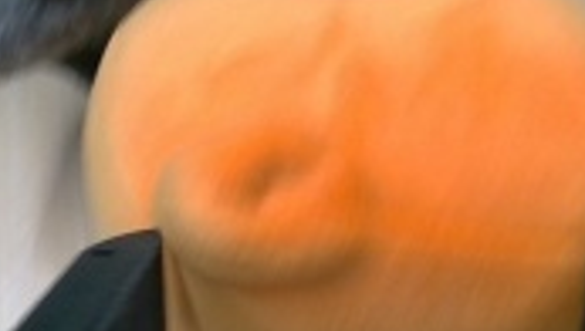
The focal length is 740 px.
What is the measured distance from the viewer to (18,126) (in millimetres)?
245

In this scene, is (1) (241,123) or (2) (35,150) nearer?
(1) (241,123)

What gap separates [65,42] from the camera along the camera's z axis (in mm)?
164

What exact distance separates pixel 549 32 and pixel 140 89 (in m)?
0.055

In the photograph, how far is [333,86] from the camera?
0.306 feet

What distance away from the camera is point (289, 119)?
0.300 ft

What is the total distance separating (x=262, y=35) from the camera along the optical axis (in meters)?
0.098

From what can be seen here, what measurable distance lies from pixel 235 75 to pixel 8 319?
13.3 centimetres

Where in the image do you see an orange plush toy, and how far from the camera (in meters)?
(383, 160), 0.089 meters

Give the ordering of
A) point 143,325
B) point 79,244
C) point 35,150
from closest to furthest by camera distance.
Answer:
point 143,325, point 79,244, point 35,150

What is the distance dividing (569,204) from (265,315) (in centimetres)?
4.0

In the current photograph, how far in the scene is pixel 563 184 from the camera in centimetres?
8.9

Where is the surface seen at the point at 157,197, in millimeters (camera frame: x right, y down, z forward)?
(-17, 4, 93)

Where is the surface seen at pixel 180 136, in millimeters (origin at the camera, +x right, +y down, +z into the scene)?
(-14, -4, 95)

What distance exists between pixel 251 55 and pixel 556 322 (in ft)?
0.169

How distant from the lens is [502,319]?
8.9 centimetres

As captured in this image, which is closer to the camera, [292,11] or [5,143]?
[292,11]

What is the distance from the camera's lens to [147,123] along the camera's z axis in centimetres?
9.9
